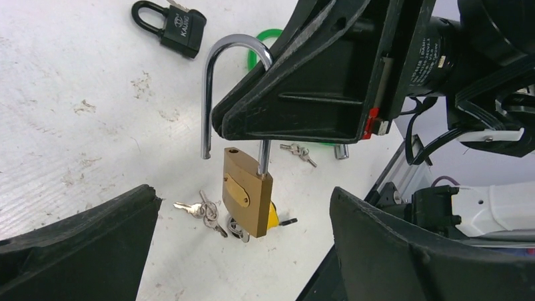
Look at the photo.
- In this photo, is the gripper on the right or the left side of the key at (x=194, y=209)?
= right
- To line up with the black padlock at (x=180, y=35), should the gripper head left or head right?
= left
- Of the brass padlock at (x=247, y=178) and the shackle at (x=234, y=41), which is farther away from the fingertips on the gripper?
= shackle
- To head to the key at (x=194, y=209), should the shackle at (x=234, y=41) move down or up in the image?
= down
- After the gripper moves 37 cm in its pointing direction, are the fingertips short of the point level with the black padlock at (x=180, y=35)?
= No
- Given the black padlock at (x=180, y=35), is the brass padlock at (x=247, y=178) down or up from it in the picture?
= down
- Against the shackle at (x=234, y=41), is the key at (x=194, y=209) nearer to or farther from the camera? Reply closer or farther.
= farther
